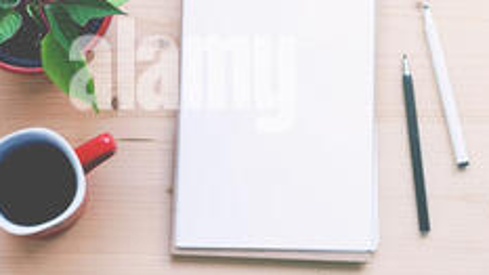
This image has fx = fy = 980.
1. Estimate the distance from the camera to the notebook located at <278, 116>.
It's roughly 74.3 cm from the lens.
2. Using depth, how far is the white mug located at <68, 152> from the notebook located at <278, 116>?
Best guess: 16.9 cm.
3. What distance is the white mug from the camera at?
The camera is 67.0 cm from the white mug.
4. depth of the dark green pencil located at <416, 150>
Around 74.3 cm.
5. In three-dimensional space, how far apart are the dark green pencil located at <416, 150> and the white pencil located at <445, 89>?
They're about 5.2 cm apart.
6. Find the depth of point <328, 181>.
That's 73.8 cm.
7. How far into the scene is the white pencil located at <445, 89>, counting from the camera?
I'd say 74.9 cm.
